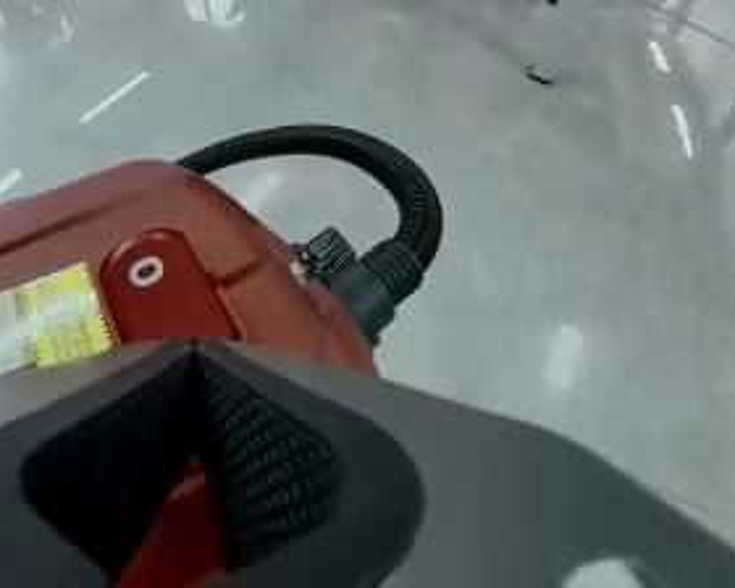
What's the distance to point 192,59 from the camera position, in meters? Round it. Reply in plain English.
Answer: Seen from the camera, point 192,59 lies at a depth of 0.72 m.
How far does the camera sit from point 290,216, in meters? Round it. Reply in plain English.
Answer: Along the camera's viewing axis, point 290,216 is 0.60 m out.
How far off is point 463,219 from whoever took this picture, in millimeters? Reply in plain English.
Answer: In camera coordinates, point 463,219 has a depth of 647 mm.
